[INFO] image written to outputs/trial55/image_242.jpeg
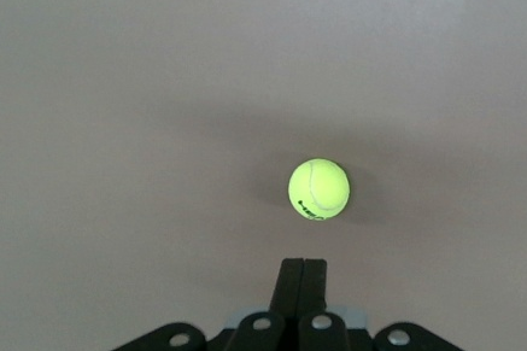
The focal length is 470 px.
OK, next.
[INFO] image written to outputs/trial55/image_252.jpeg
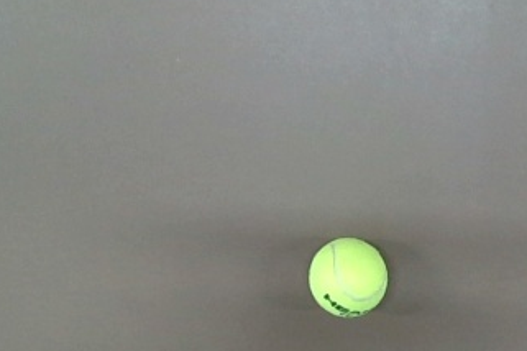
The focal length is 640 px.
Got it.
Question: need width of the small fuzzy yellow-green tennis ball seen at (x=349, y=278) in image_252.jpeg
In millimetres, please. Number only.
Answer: 66

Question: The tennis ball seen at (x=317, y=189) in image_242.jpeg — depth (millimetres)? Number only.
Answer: 472

